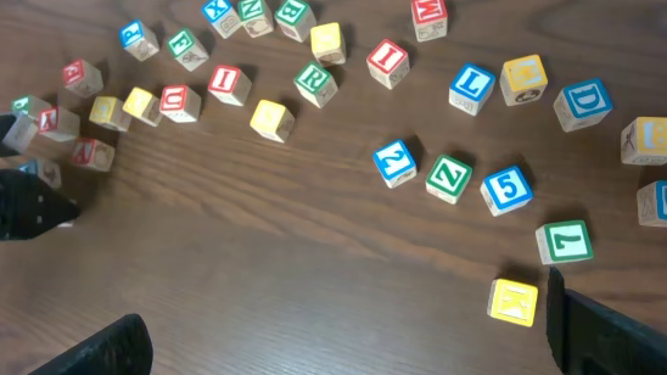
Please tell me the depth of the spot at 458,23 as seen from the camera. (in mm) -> 406 millimeters.
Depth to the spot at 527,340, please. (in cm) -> 32.0 centimeters.
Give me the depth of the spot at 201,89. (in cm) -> 46.5 centimeters.
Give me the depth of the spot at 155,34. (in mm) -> 505 millimeters.
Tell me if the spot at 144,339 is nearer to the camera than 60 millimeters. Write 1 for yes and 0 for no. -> 0
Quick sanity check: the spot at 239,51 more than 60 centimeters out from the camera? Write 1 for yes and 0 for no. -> 0
